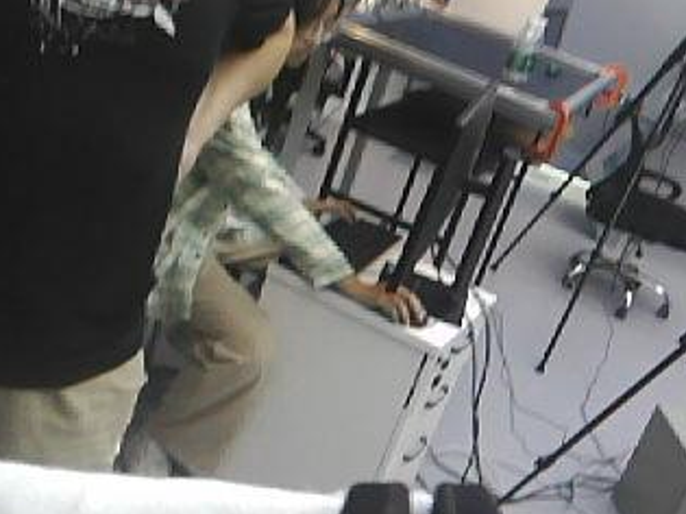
Looking through the camera, point (430, 207) is about 2.16 meters away.
The camera is separated from point (192, 401) by 2.10 meters.
The depth of point (403, 406) is 2.09 meters.
The distance from the camera to point (530, 260) is 4.25 meters.
Comparing point (38, 282) with point (305, 358), the object at greater depth is point (305, 358).
Measured point to point, point (430, 207) and point (353, 338) are 0.31 meters apart.
